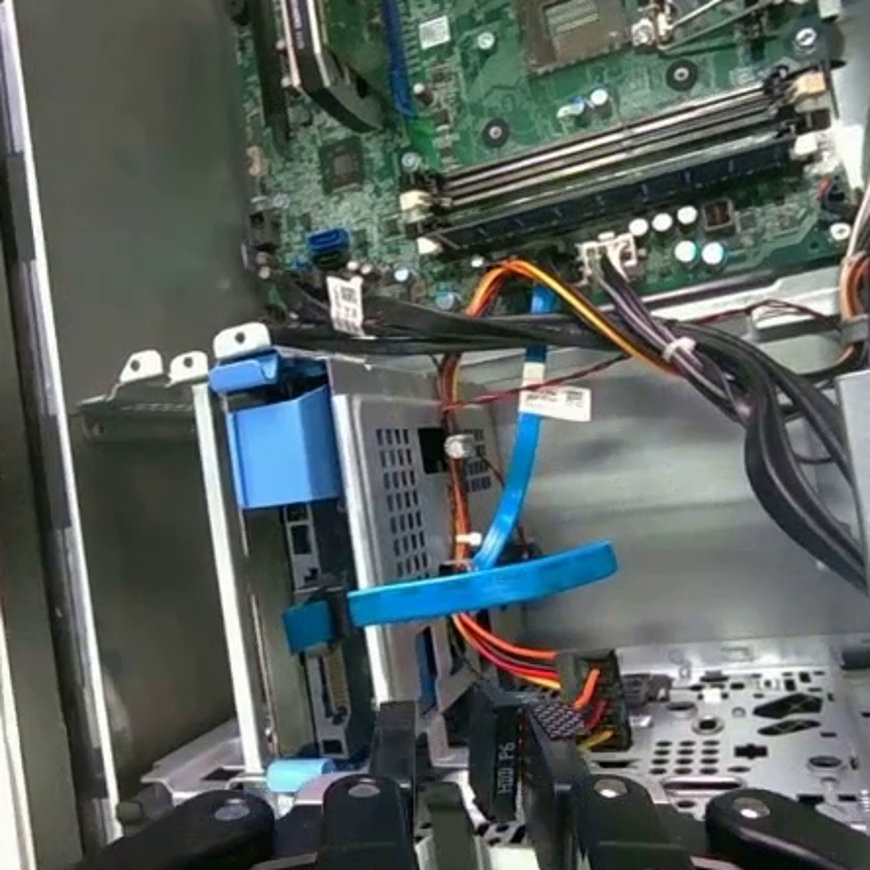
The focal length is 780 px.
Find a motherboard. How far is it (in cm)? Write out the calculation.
Position in the image: (455, 114)
Opposite edges: (247, 134), (829, 134)
Size in the image = 829 - 247 = 582 px
Physical size ≈ 25.0 cm
Distance from the camera = focal length · physical size / size in the image = 780 · 25.0 / 582 = 33.5 cm
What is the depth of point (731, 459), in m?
0.309
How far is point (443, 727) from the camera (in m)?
0.239
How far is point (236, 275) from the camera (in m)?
0.344
